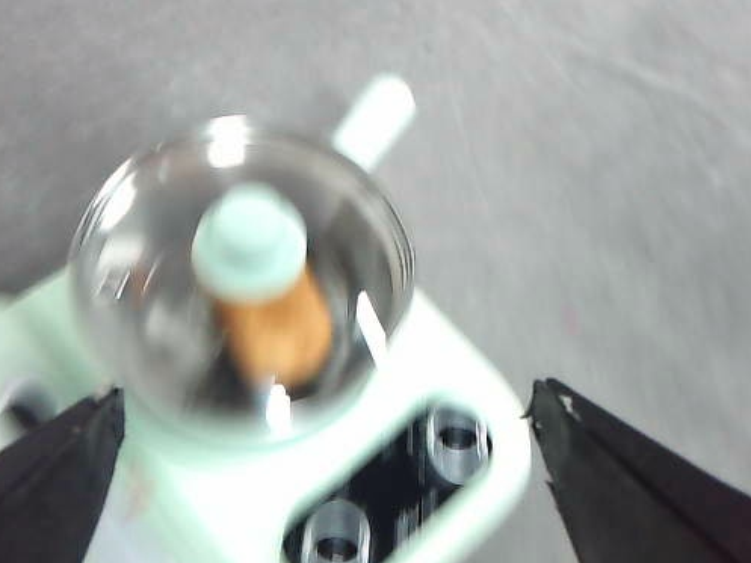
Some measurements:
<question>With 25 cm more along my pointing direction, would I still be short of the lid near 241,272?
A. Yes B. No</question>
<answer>B</answer>
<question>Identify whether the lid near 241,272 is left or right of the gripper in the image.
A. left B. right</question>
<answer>A</answer>
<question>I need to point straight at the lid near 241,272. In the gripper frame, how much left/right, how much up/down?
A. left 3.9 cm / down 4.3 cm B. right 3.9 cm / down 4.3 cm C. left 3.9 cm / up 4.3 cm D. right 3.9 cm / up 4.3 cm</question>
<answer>A</answer>
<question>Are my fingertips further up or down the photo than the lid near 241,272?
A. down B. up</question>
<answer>A</answer>
